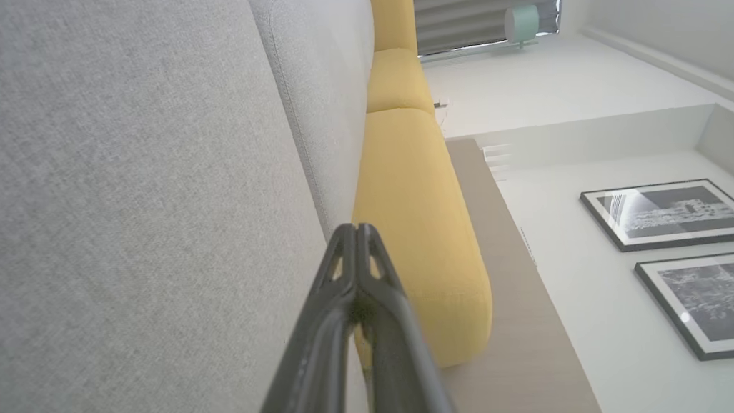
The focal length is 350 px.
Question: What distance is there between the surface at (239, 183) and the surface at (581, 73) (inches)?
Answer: 113 inches

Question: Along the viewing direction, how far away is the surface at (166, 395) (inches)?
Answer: 7 inches

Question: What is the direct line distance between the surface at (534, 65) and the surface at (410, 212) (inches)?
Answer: 97 inches

